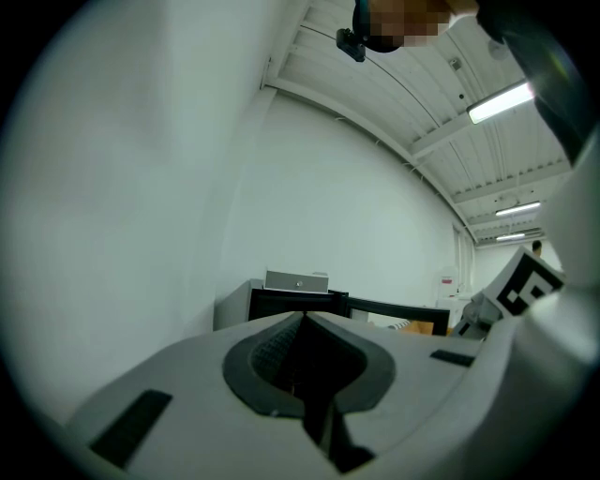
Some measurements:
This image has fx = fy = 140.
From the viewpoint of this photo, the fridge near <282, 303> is 48 cm away.
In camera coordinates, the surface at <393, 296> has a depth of 127 cm.
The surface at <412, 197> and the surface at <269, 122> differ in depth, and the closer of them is the surface at <269, 122>.
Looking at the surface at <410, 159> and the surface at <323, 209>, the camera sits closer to the surface at <323, 209>.
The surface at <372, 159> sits 170 cm from the camera.
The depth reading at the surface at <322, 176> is 123 cm.
